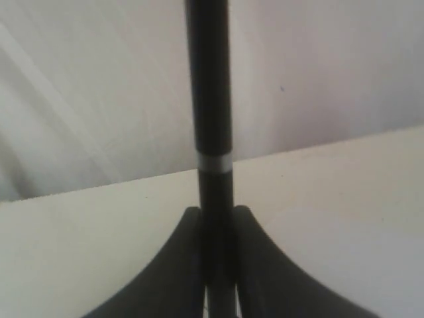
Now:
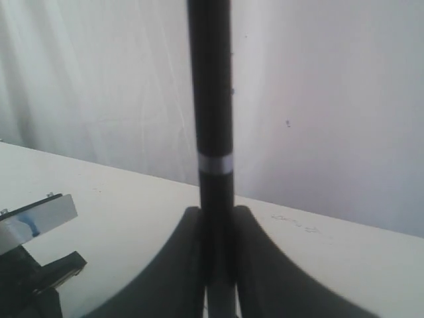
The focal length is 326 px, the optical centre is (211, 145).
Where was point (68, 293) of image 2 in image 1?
hidden
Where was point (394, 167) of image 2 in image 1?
[369, 92]
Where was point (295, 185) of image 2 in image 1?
[301, 133]
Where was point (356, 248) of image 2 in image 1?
[370, 153]
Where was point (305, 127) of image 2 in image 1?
[296, 87]
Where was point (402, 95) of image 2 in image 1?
[360, 40]
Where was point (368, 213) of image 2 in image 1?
[360, 132]
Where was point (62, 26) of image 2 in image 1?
[43, 76]
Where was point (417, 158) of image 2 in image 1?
[382, 80]
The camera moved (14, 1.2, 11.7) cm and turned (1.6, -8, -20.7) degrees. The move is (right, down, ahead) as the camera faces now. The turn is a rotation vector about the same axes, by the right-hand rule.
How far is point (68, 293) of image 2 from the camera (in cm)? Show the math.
Match in image 1: hidden, so can't triangulate
Depth by eye ≈ 38.1 cm
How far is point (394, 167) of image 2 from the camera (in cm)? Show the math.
Match in image 1: (369, 92)
Lens distortion: small
Corrected for the turn = (369, 92) rotated by (-1.6, 8, 20.7) degrees = (436, 170)
Parallax in x = 436 − 394 = 42 px
Pixels from centre = 436 − 211 = 225 px
Depth = (focal length × move right − pixels from centre × move ahead) ÷ parallax = (326 × 14 − 225 × 11.7) ÷ 42 = (4564 − 2632.5) ÷ 42 = 1931.5 ÷ 42 = 46.0 cm
